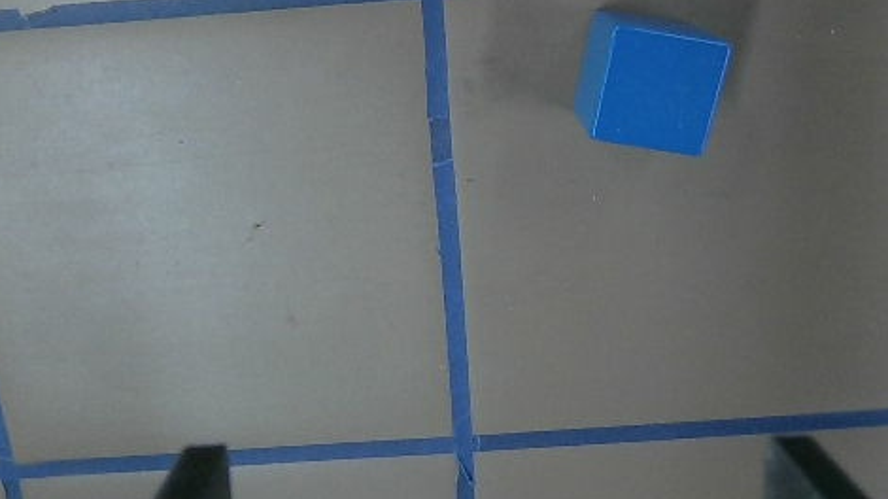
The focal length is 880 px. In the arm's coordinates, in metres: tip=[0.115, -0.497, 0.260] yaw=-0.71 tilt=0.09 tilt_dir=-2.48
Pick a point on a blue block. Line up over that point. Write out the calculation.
Blue block: at (652, 82)
Going straight down, the gripper lands at: (463, 154)
Error right in the picture ≈ 0.077 m
Error up in the picture ≈ 0.040 m
Picture right, in the arm's axes = (cos(yaw), sin(yaw)) = (cos(-0.71), sin(-0.71)) = (0.758, -0.652)
Picture up, in the arm's axes = (-sin(yaw), cos(yaw)) = (0.652, 0.758)
Move = error right × picture right + error up × picture up = 0.077 × (0.758, -0.652) + 0.040 × (0.652, 0.758) = (0.084, -0.020) m
Target = tip + move = (0.115, -0.497) + (0.084, -0.020) = (0.199, -0.517) m
Distance to move = √(0.084² + (-0.020)²) = 0.086 m
Already lined up (within 0.02 m)? 0.086 ≥ 0.02, so no
